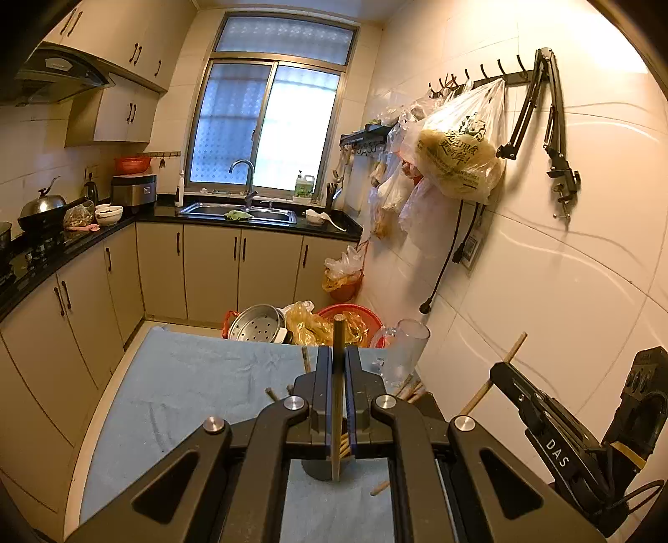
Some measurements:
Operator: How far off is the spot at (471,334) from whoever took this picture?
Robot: approx. 60.6 cm
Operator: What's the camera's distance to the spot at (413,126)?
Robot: approx. 52.8 cm
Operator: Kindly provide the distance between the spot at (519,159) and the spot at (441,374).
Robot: approx. 64.0 cm
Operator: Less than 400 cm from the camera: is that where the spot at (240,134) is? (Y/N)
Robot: Y
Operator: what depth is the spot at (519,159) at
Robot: approx. 44.3 cm
